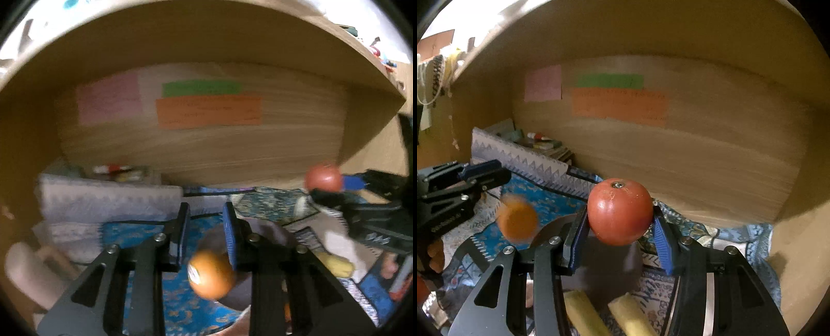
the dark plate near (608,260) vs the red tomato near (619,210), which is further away the dark plate
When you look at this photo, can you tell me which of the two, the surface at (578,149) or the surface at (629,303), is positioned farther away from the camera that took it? the surface at (578,149)
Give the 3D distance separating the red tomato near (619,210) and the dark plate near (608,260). ~0.198 metres
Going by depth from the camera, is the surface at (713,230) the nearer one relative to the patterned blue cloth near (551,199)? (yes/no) yes
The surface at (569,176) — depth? ~0.321 metres
